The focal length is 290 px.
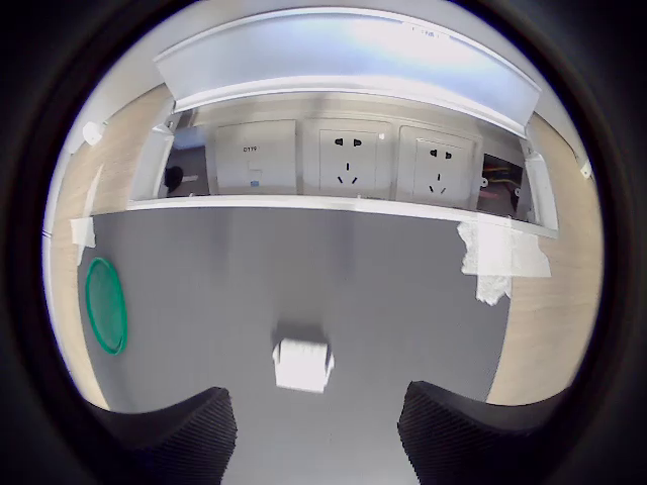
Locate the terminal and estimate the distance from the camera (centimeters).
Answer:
(301,365), 12.9 centimeters

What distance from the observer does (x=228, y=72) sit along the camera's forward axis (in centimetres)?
15.0

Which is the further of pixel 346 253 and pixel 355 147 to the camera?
pixel 355 147

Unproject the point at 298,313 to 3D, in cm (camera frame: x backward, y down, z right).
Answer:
(-14.2, 3.2, -1.4)

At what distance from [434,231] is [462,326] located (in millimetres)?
56

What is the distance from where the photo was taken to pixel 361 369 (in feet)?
0.447

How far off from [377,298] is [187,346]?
115 millimetres

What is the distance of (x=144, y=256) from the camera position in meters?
0.152

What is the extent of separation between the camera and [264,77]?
163 millimetres

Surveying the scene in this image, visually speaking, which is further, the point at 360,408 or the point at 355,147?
the point at 355,147

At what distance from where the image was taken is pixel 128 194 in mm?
161

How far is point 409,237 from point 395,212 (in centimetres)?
1.5

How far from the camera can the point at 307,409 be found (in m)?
0.135

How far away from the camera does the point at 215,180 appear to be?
0.283 meters

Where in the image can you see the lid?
(106, 306)

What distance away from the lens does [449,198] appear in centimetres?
26.7

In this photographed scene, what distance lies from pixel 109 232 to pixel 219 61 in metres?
0.161

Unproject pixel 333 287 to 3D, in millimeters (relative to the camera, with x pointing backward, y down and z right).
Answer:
(-143, 18, 3)
